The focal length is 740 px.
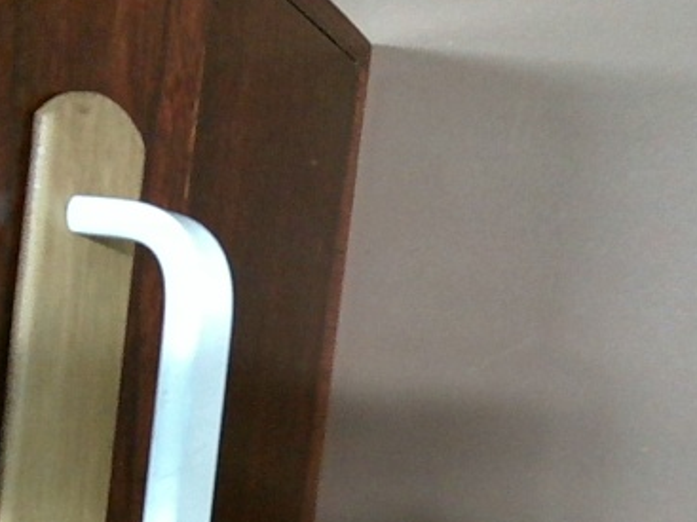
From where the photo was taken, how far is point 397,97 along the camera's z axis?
0.291 metres

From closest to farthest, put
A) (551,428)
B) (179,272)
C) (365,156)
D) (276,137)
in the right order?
(179,272), (276,137), (551,428), (365,156)

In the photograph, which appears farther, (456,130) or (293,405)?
(456,130)

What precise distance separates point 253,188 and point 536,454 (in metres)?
0.133

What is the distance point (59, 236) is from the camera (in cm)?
14.4

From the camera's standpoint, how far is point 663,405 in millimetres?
236

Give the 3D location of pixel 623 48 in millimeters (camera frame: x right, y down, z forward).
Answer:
(96, -73, 257)

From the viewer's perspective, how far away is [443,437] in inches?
10.50

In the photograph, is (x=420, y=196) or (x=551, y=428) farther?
(x=420, y=196)

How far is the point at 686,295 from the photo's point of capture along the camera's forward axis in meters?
0.238

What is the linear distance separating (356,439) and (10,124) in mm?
182

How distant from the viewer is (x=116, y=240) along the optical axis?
0.156 meters

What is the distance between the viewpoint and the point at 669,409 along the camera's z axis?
0.235 m

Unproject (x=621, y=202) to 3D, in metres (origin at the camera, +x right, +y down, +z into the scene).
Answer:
(0.094, -0.020, 0.251)

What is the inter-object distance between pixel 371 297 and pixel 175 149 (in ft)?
0.402

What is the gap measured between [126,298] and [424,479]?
5.95 inches

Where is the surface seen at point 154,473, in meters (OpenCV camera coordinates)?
(-0.035, 0.038, 0.131)

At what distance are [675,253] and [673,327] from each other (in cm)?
2.5

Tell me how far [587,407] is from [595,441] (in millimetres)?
12

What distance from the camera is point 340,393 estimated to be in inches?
11.26

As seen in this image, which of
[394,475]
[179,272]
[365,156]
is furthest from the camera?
[365,156]

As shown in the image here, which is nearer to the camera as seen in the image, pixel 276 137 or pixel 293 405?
pixel 276 137

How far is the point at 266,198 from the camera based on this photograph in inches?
8.90
